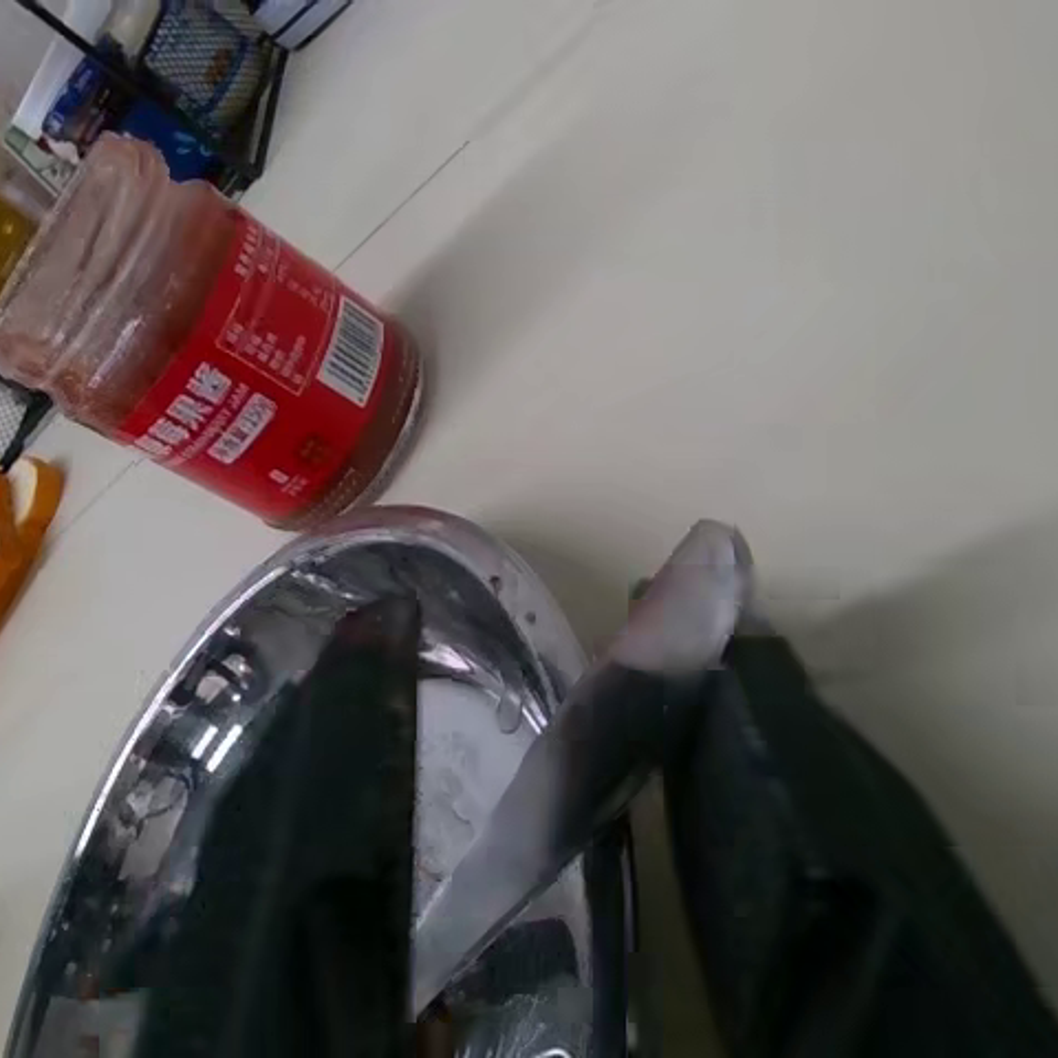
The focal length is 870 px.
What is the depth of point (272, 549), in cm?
22.2
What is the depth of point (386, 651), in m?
0.079
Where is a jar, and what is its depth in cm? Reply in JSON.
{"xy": [166, 318], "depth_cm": 17.1}
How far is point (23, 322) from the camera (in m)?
0.164
